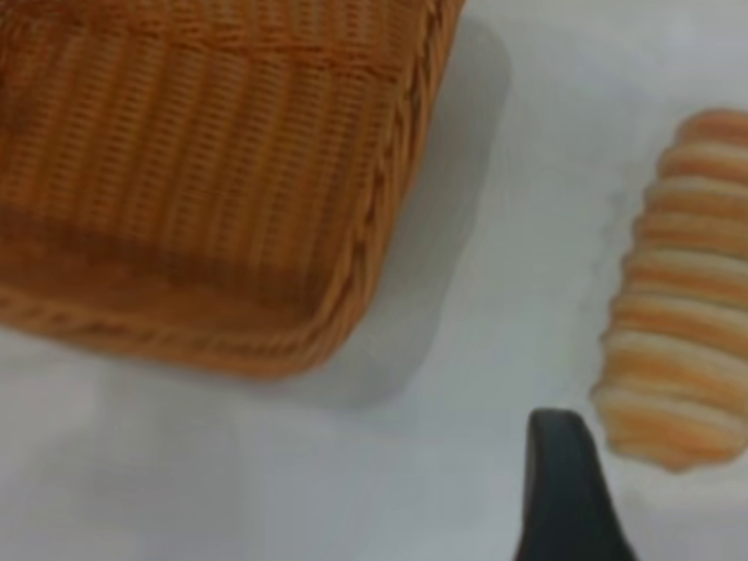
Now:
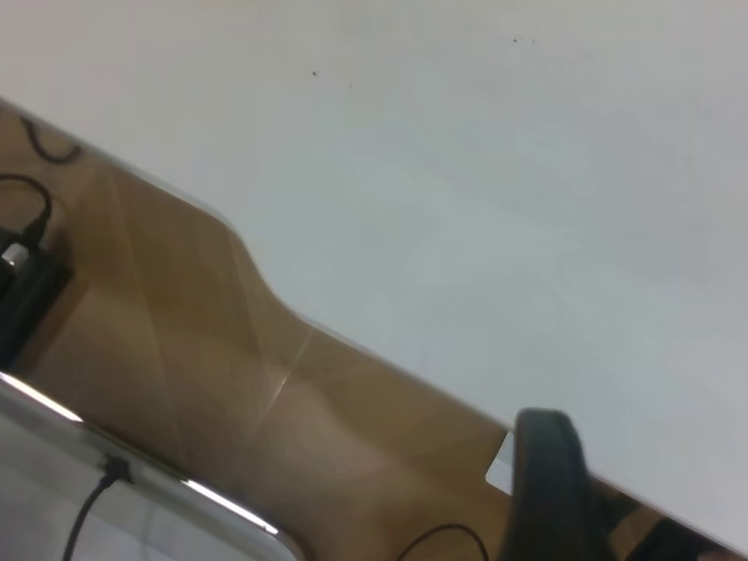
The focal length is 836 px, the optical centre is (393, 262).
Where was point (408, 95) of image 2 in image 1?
out of view
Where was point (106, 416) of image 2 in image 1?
out of view
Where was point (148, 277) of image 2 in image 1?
out of view
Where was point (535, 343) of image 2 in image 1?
out of view
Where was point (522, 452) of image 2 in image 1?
on the gripper
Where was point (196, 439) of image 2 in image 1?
out of view
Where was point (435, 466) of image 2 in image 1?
out of view
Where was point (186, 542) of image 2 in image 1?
out of view
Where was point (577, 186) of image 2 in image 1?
out of view
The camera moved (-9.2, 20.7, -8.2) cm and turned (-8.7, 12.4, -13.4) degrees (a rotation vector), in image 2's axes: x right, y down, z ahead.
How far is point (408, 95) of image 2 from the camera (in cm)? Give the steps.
In image 1: out of view, so can't triangulate
Depth ≈ 41.8 cm
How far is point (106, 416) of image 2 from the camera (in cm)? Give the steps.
In image 1: out of view, so can't triangulate
Depth ≈ 114.5 cm
